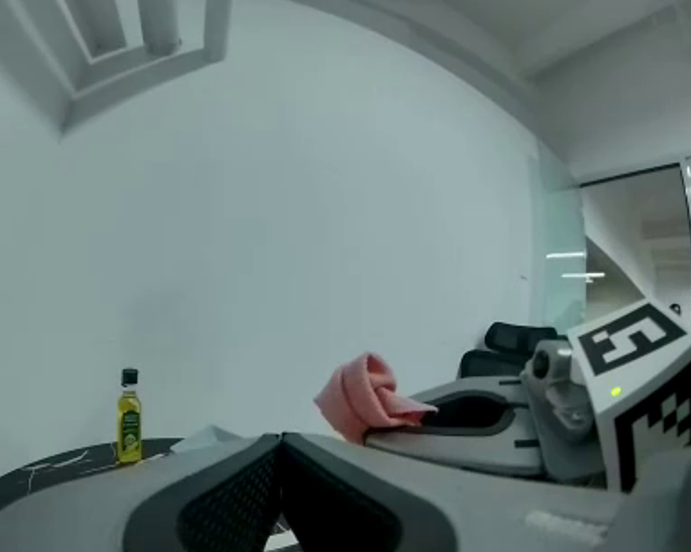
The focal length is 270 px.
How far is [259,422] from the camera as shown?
86.3 centimetres

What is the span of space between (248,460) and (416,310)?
3.902 feet

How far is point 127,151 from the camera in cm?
70.7

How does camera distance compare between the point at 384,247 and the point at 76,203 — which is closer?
the point at 76,203

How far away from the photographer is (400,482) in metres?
0.068

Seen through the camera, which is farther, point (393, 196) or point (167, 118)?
point (393, 196)

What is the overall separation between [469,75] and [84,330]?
250.7cm

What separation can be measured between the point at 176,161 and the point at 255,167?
0.916 feet

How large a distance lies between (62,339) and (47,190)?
1.696 feet

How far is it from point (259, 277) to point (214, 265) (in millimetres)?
159

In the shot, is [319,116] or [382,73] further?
[382,73]

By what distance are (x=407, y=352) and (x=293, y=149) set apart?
3.120 feet

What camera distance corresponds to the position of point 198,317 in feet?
2.596

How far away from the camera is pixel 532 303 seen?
5.627 ft

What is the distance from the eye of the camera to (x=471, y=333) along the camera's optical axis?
1.388 meters

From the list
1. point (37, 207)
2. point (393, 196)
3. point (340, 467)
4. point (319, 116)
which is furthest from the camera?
point (393, 196)

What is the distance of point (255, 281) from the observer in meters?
0.889

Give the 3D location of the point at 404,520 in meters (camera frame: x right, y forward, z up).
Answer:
(0.017, 0.051, -0.057)

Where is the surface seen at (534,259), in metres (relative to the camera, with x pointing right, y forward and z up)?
(1.276, 1.747, 0.125)

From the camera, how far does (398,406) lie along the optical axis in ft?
0.525

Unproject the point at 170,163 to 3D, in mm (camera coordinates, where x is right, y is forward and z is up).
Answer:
(-571, 776, 398)

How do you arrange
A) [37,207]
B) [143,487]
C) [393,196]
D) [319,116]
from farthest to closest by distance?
[393,196]
[319,116]
[37,207]
[143,487]

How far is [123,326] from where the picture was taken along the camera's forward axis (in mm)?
676
